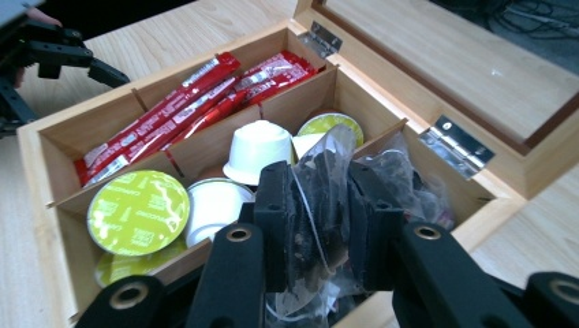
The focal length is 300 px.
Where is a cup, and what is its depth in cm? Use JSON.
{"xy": [262, 140], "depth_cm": 18.7}
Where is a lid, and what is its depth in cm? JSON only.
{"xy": [514, 93], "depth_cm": 30.4}
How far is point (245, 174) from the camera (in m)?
0.190
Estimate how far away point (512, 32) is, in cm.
140.2
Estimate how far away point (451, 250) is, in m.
0.065
